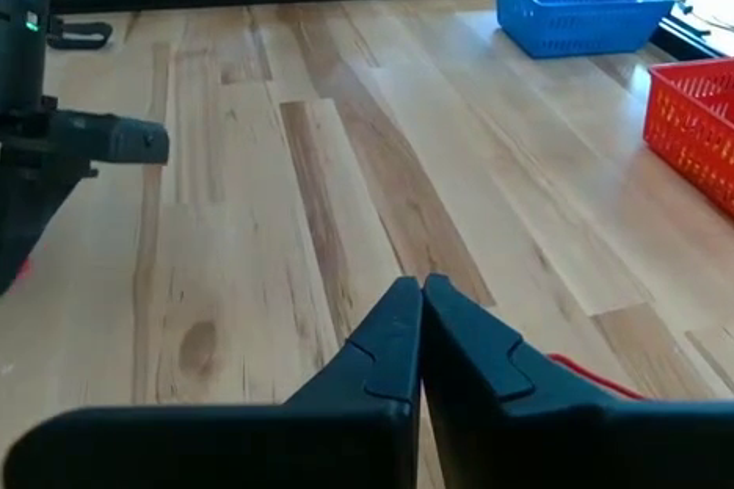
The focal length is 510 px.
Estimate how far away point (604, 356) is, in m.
0.252
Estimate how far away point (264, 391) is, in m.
0.229
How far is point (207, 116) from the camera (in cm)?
39.5
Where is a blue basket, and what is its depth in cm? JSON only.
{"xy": [574, 8], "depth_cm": 46.6}
